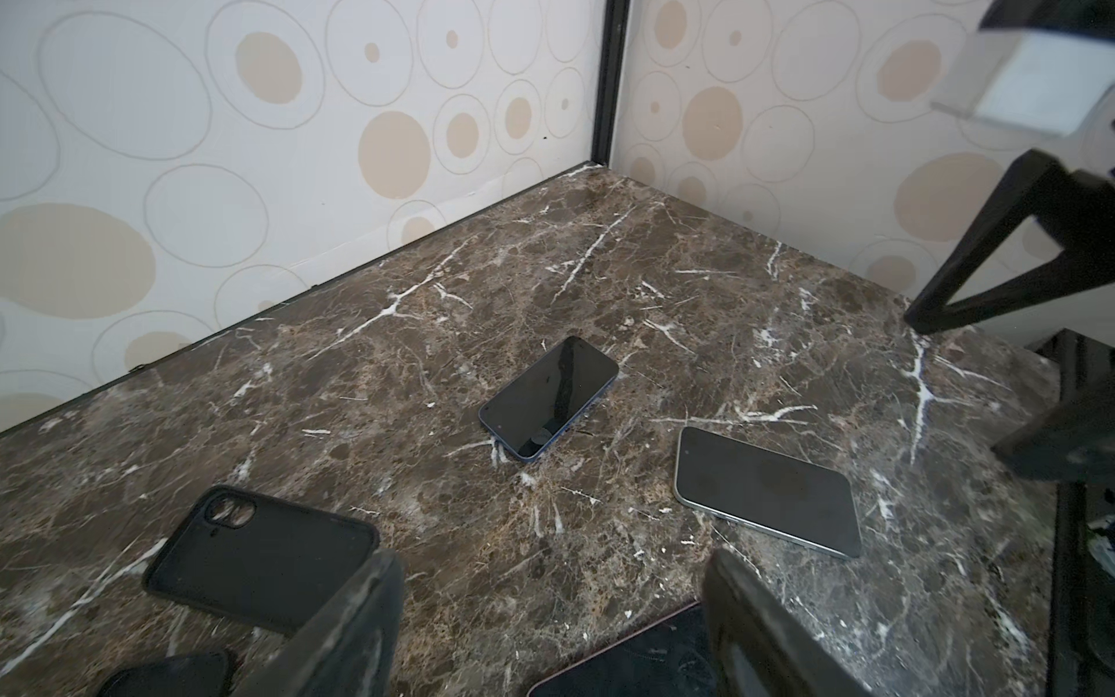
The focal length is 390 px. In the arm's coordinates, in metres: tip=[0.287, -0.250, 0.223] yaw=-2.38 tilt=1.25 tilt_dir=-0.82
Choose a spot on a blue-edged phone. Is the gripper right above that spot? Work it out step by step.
Blue-edged phone: pixel (536, 408)
Spot straight below the gripper: (542, 694)
Offset right in the picture ≈ -0.007 m
Offset up in the picture ≈ 0.199 m
Picture right, in the arm's axes = (cos(yaw), sin(yaw)) = (cos(-2.38), sin(-2.38)) = (-0.724, -0.690)
Picture up, in the arm's axes = (-sin(yaw), cos(yaw)) = (0.690, -0.724)
Move = offset right × picture right + offset up × picture up = -0.007 × (-0.724, -0.690) + 0.199 × (0.690, -0.724) = (0.142, -0.139) m
Target = tip + move = (0.287, -0.250) + (0.142, -0.139) = (0.429, -0.389) m
Length of the move = √(0.142² + (-0.139)²) = 0.199 m
Lined up (within 0.02 m)? 0.199 ≥ 0.02, so no
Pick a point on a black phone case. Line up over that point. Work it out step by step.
Black phone case: pixel (261, 572)
Spot straight below the gripper: (542, 694)
Offset right in the picture ≈ -0.207 m
Offset up in the picture ≈ 0.067 m
Picture right, in the arm's axes = (cos(yaw), sin(yaw)) = (cos(-2.38), sin(-2.38)) = (-0.724, -0.690)
Picture up, in the arm's axes = (-sin(yaw), cos(yaw)) = (0.690, -0.724)
Move = offset right × picture right + offset up × picture up = -0.207 × (-0.724, -0.690) + 0.067 × (0.690, -0.724) = (0.196, 0.094) m
Target = tip + move = (0.287, -0.250) + (0.196, 0.094) = (0.483, -0.156) m
Length of the move = √(0.196² + 0.094²) = 0.217 m
Lined up before moving (within 0.02 m)? 0.217 ≥ 0.02, so no
